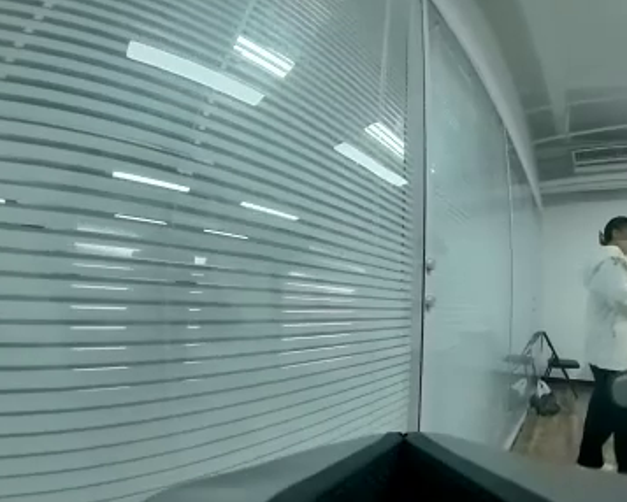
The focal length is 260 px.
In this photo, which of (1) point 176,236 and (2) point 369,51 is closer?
(1) point 176,236

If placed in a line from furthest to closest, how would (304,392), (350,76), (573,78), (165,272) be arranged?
(573,78) → (350,76) → (304,392) → (165,272)

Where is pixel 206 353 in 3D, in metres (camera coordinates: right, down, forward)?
(-0.149, 0.132, 0.344)

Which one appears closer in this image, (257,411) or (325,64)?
(257,411)

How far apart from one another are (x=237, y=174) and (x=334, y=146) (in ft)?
0.711

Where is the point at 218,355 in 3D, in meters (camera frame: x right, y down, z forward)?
(-0.136, 0.139, 0.354)

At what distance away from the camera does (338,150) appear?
0.530m

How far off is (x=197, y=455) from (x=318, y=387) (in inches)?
8.97

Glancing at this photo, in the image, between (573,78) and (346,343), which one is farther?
(573,78)

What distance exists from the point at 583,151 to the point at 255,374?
4343mm

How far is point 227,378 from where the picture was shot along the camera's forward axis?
0.355m

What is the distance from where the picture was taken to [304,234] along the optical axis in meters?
0.464

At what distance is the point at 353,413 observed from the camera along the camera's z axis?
48.2 centimetres

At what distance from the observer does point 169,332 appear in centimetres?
32.0

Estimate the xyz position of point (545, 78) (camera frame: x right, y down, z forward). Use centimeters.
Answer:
(213.1, -188.7, 181.2)

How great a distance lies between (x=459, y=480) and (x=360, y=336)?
488mm

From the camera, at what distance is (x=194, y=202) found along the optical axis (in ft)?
1.171

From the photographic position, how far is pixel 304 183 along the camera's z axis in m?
0.473

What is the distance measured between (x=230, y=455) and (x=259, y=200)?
380 mm

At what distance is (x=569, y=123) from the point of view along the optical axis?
2119 millimetres

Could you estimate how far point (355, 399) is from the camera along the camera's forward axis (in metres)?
0.490

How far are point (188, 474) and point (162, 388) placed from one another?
0.129 m

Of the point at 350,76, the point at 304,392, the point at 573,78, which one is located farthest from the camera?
the point at 573,78
